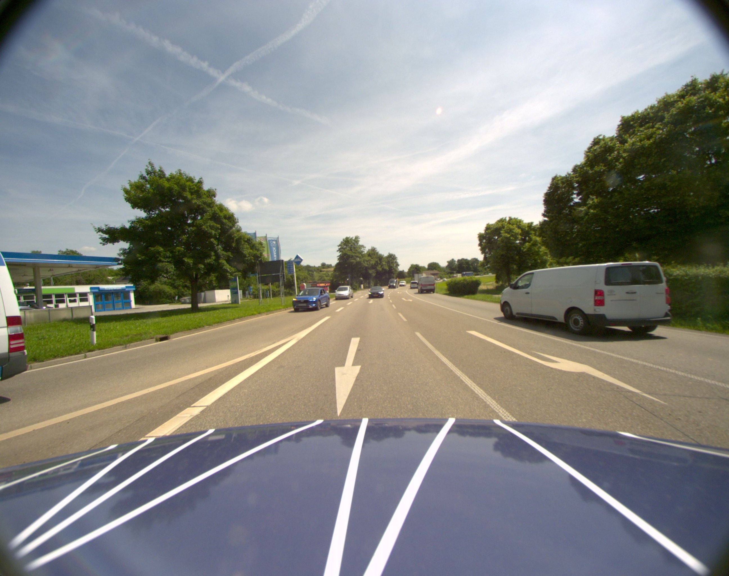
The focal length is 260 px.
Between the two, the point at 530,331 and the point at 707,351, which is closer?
the point at 707,351

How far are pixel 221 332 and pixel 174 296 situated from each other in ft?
198

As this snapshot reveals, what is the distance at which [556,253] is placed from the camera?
14.8 meters

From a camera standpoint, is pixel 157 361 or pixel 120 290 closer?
pixel 157 361

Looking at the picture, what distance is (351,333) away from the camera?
31.0ft

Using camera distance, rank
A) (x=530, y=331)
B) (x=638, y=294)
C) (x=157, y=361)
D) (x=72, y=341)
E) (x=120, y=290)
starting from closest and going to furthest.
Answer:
(x=638, y=294) < (x=157, y=361) < (x=530, y=331) < (x=72, y=341) < (x=120, y=290)

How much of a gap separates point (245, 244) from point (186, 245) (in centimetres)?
465

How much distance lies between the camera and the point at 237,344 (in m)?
8.56

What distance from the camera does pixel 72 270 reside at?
2485 centimetres

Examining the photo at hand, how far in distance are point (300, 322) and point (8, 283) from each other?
961 cm

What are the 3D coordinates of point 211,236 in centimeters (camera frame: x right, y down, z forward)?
(-1180, -418, 1958)

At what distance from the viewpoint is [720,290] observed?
7080mm

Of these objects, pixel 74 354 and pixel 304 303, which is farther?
pixel 304 303

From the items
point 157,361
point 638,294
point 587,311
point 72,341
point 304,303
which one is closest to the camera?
point 638,294

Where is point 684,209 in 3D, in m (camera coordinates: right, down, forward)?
(11.93, -3.02, 9.58)

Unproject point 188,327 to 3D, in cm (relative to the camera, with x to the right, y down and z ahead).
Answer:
(-793, 165, 1142)

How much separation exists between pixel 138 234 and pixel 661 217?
1146 inches

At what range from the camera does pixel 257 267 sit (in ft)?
80.4

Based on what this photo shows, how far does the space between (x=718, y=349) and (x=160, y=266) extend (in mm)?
25469

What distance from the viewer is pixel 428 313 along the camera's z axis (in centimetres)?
1413

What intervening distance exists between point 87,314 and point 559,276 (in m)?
27.8

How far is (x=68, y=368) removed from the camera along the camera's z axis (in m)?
6.98

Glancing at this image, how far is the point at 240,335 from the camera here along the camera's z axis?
1046 cm
